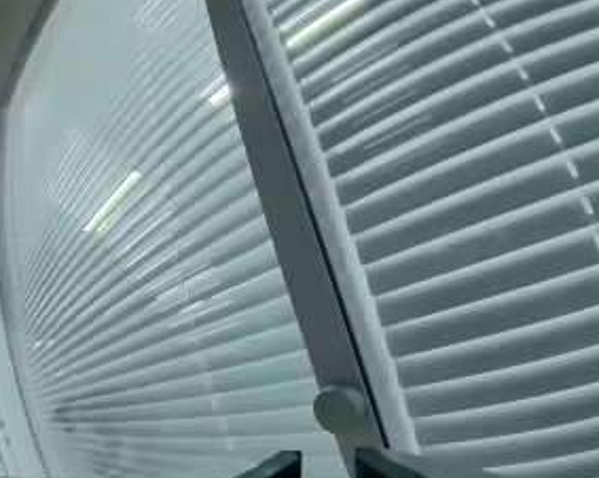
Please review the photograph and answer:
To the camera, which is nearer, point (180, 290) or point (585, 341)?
point (585, 341)

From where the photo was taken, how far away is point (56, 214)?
1.852 ft

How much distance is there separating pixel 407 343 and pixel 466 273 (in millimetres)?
61

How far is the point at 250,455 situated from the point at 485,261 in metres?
0.281

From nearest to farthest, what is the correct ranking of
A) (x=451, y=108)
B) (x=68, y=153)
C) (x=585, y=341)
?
(x=585, y=341)
(x=451, y=108)
(x=68, y=153)

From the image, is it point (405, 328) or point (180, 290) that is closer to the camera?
point (405, 328)

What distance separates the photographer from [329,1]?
25.4 centimetres

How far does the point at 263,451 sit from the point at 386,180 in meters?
0.266

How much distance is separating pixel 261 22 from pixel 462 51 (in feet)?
0.622

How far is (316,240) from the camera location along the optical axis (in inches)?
9.09

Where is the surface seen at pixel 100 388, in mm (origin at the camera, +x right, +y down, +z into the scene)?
(-334, 233, 450)

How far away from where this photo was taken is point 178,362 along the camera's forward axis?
33.4cm

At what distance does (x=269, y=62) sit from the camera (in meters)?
0.274

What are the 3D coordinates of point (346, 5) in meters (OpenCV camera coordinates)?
(0.035, -0.199, 0.245)

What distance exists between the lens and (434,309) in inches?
7.57

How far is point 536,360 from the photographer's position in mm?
154

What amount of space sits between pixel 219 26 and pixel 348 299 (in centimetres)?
31.2

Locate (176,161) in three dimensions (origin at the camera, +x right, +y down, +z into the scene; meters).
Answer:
(-0.135, -0.087, 0.348)

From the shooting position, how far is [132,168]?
1.314ft

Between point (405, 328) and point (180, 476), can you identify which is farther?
point (180, 476)

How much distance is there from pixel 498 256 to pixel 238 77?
10.69 inches

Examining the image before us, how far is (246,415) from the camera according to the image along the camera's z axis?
0.913ft

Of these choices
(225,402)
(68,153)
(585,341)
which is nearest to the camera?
(585,341)
